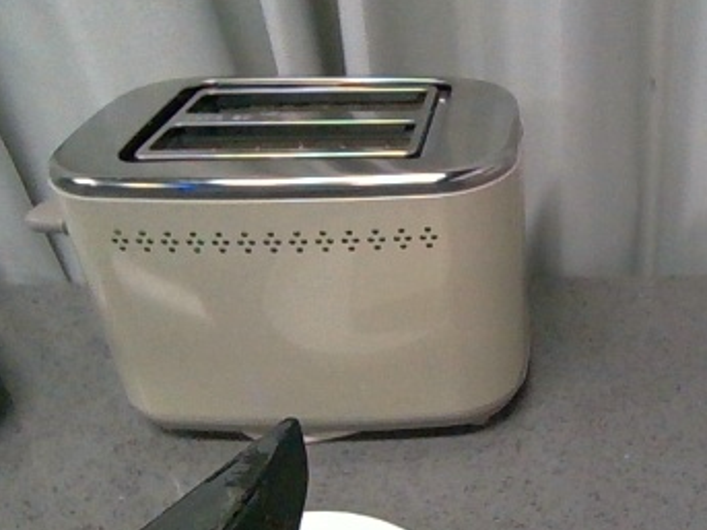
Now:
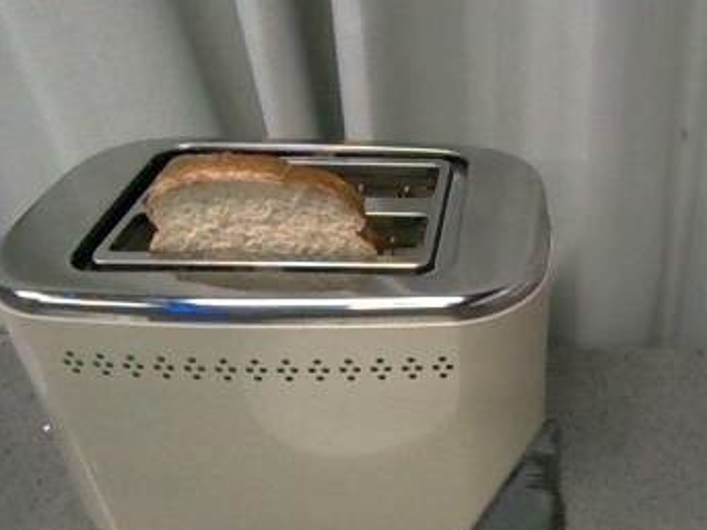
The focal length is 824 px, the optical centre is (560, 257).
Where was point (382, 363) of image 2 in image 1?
[377, 234]
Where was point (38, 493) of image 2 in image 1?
[83, 394]
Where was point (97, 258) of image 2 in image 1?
[140, 155]
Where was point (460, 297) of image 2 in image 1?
[442, 174]
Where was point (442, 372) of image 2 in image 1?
[428, 242]
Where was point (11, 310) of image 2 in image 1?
[69, 194]
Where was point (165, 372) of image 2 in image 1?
[196, 246]
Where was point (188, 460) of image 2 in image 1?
[215, 333]
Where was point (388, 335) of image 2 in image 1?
[382, 207]
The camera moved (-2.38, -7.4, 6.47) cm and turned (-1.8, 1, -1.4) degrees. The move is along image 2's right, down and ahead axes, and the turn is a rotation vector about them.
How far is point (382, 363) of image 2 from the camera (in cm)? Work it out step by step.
In image 1: (377, 234)
Lens distortion: small
Corrected for the turn = (377, 234) rotated by (1.8, -1, 1.4) degrees = (363, 203)
Parallax in y = 203 − 363 = -160 px
Pixels from centre = 203 − 257 = -54 px
Depth = (focal length × move down − pixels from centre × move ahead) ÷ parallax = (824 × (-7.4) − (-54) × 6.47) ÷ (-160) = (-6097.6 − (-349.38)) ÷ (-160) = -5748.22 ÷ (-160) = 35.9 cm
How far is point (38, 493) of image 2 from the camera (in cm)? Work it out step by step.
In image 1: (83, 394)
Lens distortion: small
Corrected for the turn = (83, 394) rotated by (1.8, -1, 1.4) degrees = (63, 357)
Parallax in y = 357 − 493 = -136 px
Pixels from centre = 357 − 257 = 100 px
Depth = (focal length × move down − pixels from centre × move ahead) ÷ parallax = (824 × (-7.4) − 100 × 6.47) ÷ (-136) = (-6097.6 − 647) ÷ (-136) = -6744.6 ÷ (-136) = 49.6 cm
